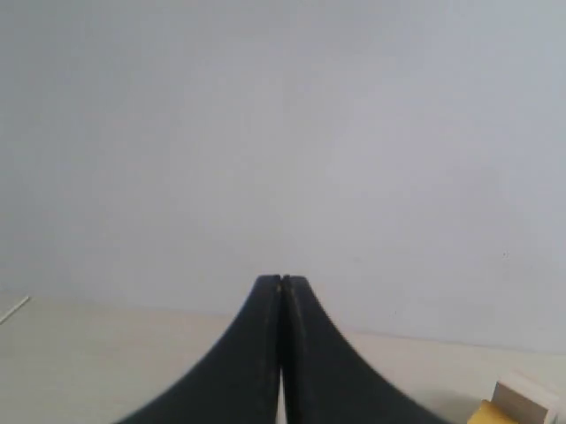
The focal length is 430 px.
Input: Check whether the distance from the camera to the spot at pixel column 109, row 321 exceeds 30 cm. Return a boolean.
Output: True
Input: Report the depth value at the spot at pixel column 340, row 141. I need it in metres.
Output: 0.588 m.
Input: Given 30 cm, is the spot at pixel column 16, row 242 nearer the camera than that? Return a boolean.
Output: False
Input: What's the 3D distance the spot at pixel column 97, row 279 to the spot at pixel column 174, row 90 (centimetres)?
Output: 31.6 cm.
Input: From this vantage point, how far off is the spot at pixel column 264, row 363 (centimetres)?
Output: 7.5 cm.
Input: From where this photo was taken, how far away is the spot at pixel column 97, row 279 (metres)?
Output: 0.667 m.
